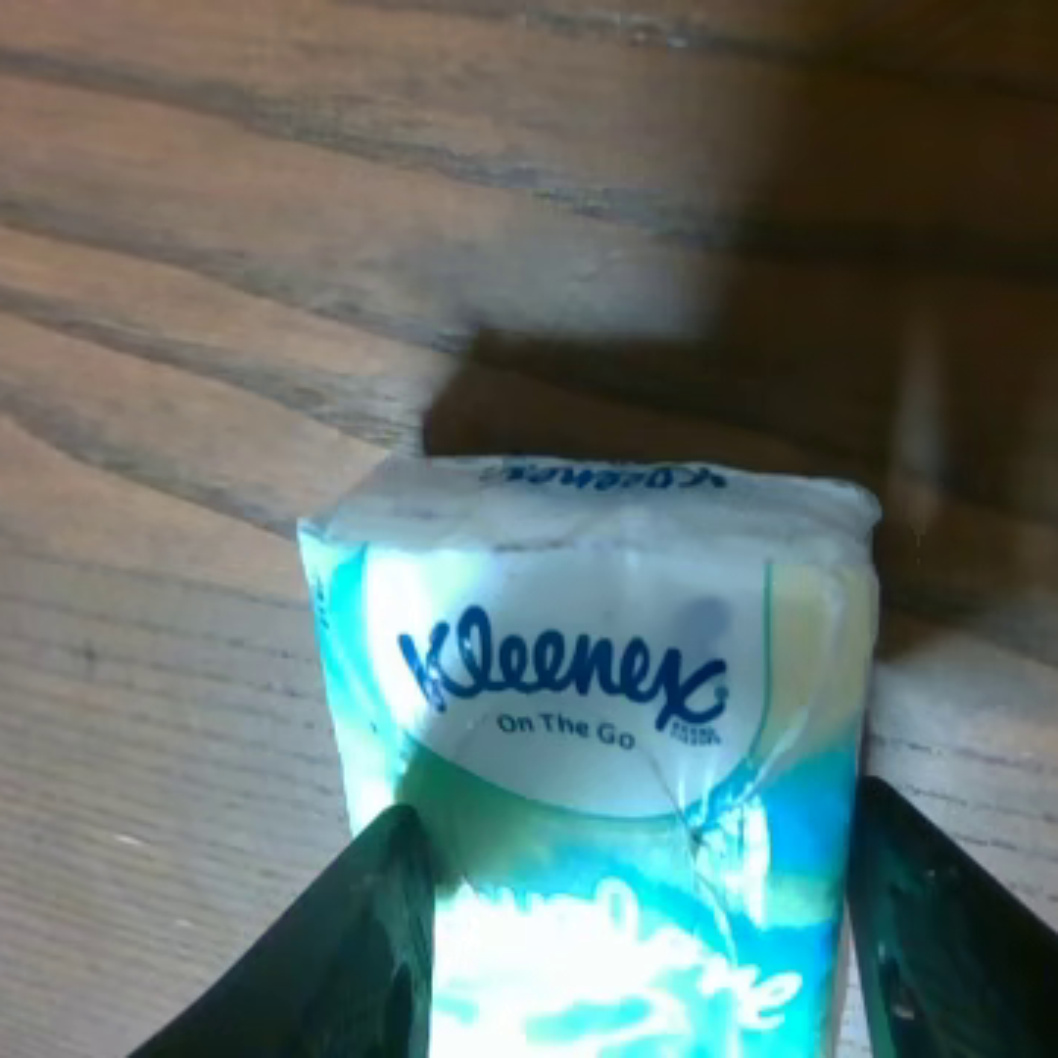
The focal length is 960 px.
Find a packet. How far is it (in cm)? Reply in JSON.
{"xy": [598, 618], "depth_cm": 8.2}
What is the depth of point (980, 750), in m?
0.110
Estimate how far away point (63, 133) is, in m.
0.107
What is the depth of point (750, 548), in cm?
8.1
